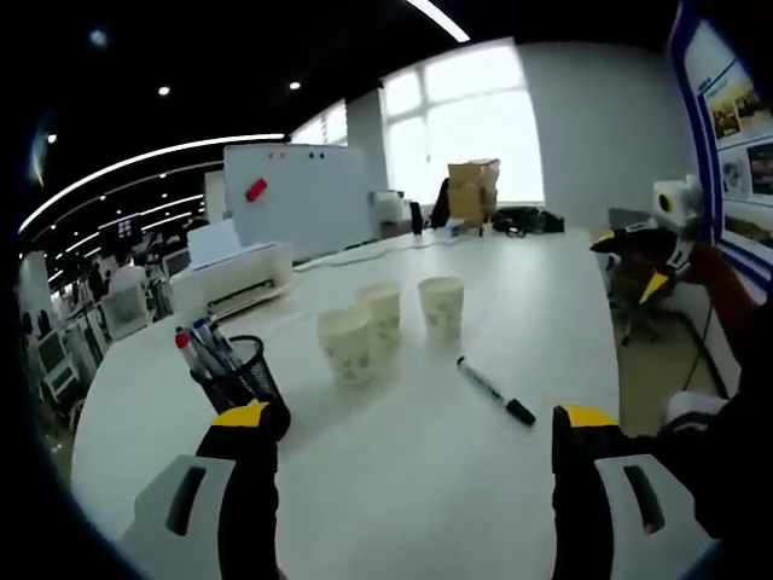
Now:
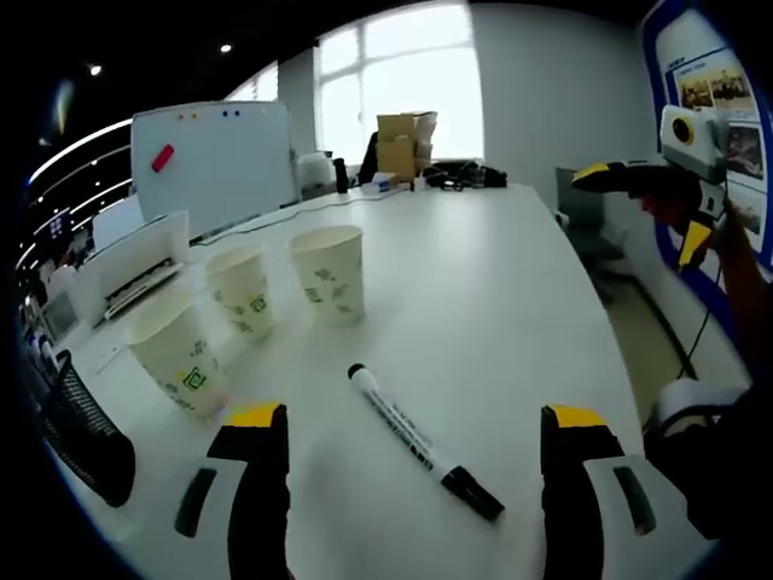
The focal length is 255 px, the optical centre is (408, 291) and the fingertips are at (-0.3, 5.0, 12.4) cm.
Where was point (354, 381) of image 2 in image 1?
[461, 366]
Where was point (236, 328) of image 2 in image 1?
[377, 336]
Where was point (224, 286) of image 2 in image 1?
[374, 309]
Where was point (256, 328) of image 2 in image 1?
[393, 337]
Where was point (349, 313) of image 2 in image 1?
[450, 332]
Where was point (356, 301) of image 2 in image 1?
[457, 325]
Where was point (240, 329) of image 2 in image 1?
[380, 337]
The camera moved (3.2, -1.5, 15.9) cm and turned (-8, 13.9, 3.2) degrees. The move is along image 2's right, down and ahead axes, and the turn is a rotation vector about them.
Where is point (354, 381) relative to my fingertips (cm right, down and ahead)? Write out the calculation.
Same point in image 1: (461, 366)
Lens distortion: small
Without the rotation = (461, 366) rotated by (8, -13.9, -3.2) degrees = (401, 326)
Shift in y = 326 - 381 = -55 px
Pixels from centre = 326 - 291 = 35 px
Depth = (focal length * move down - pixels from centre * move ahead) / shift = (255 * (-1.5) - 35 * 15.9) / (-55) = (-382.5 - 556.5) / (-55) = -939 / (-55) = 17.1 cm
Right of the camera: about -3.8 cm
Down from the camera: about 6.4 cm
From the fingertips = (right, down, depth) - fingertips = (-3.8, 6.4, 17.1) - (-0.3, 5.0, 12.4) = (-3.5, 1.4, 4.7) cm
Between the fingers? no
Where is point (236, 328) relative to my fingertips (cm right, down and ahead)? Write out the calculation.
Same point in image 1: (377, 336)
Lens distortion: too large to triangulate
Depth by eye: about 20.5 cm
Right of the camera: about -16.8 cm
Down from the camera: about 3.6 cm
From the fingertips = (right, down, depth) - fingertips = (-16.8, 3.6, 20.5) - (-0.3, 5.0, 12.4) = (-16.5, -1.4, 8.1) cm
Between the fingers? no
